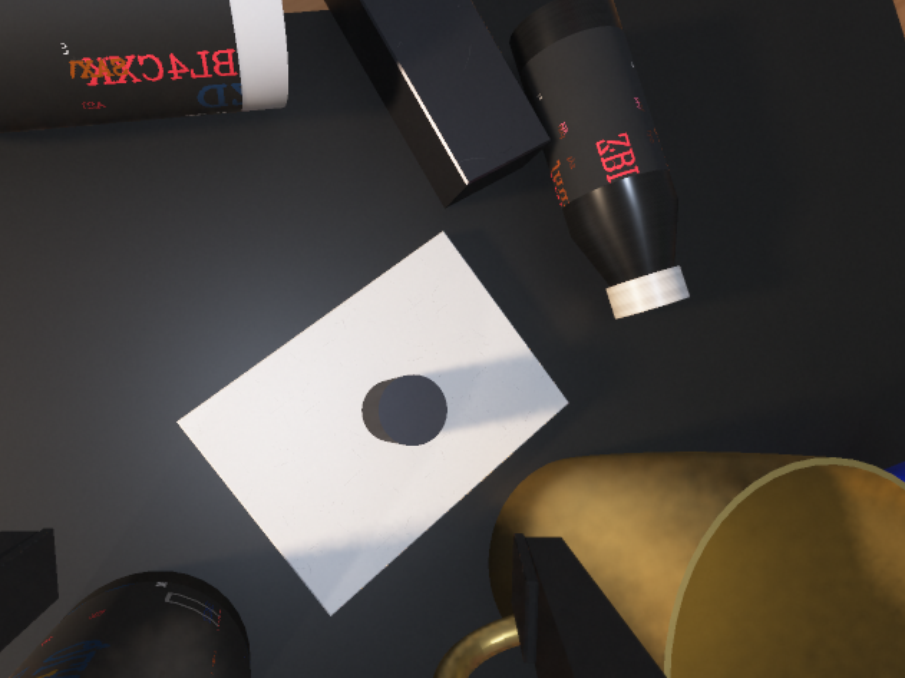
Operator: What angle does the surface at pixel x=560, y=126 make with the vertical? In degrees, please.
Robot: roughly 21°
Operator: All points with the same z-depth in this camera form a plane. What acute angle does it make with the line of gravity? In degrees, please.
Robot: roughly 71°
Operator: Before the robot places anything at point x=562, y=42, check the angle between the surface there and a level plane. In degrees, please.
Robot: roughly 39°
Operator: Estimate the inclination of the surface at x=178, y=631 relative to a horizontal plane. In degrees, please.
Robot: roughly 90°
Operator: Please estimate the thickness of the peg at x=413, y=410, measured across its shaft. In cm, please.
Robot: roughly 2.3cm
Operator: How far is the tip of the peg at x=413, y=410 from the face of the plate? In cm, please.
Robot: roughly 3.1cm
